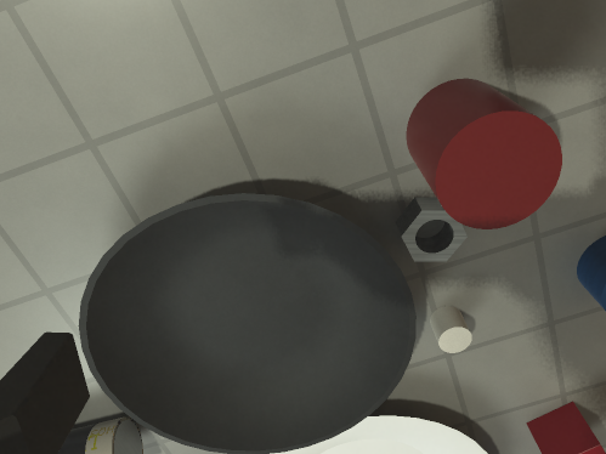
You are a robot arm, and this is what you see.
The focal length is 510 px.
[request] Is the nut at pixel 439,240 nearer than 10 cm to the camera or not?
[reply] Nope.
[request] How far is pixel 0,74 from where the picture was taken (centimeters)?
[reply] 19.6
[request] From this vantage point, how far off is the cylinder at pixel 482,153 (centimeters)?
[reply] 16.9
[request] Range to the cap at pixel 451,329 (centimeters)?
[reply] 24.4
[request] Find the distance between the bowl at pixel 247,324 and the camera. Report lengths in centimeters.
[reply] 25.4
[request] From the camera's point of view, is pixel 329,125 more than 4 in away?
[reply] Yep.
